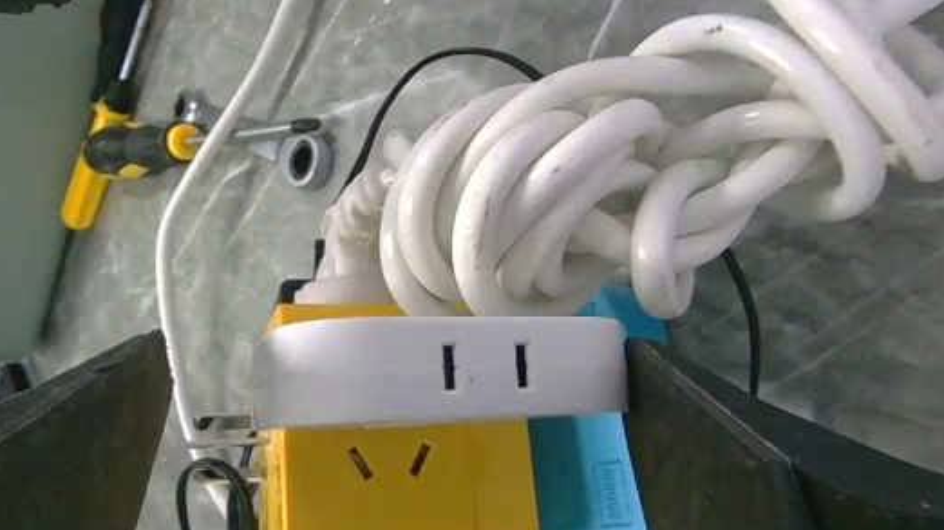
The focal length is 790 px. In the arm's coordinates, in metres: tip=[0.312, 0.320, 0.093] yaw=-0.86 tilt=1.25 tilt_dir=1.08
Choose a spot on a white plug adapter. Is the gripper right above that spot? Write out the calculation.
White plug adapter: at (366, 368)
Where the gripper would land: (396, 353)
Gap right in the picture ≈ 0.018 m, ignoring height (the point only appears left of the landing spot because of the viewpoint)
Gap up in the picture ≈ -0.005 m
Picture right, in the arm's axes = (cos(yaw), sin(yaw)) = (cos(-0.86), sin(-0.86)) = (0.652, -0.758)
Picture up, in the arm's axes = (-sin(yaw), cos(yaw)) = (0.758, 0.652)
Move = gap right × picture right + gap up × picture up = 0.018 × (0.652, -0.758) + (-0.005) × (0.758, 0.652) = (0.008, -0.017) m
Goal = tip + move = (0.312, 0.320) + (0.008, -0.017) = (0.320, 0.303) m
Length of the move = √(0.008² + (-0.017)²) = 0.019 m
Lined up (within 0.02 m)? 0.019 < 0.02, so yes
